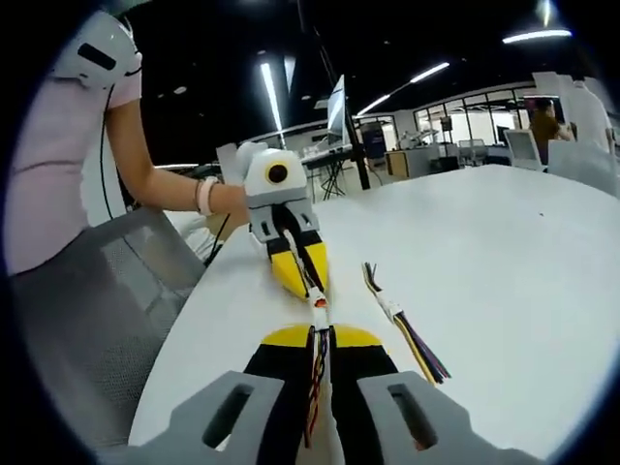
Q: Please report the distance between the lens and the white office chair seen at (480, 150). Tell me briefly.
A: Roughly 3.335 m from the viewpoint.
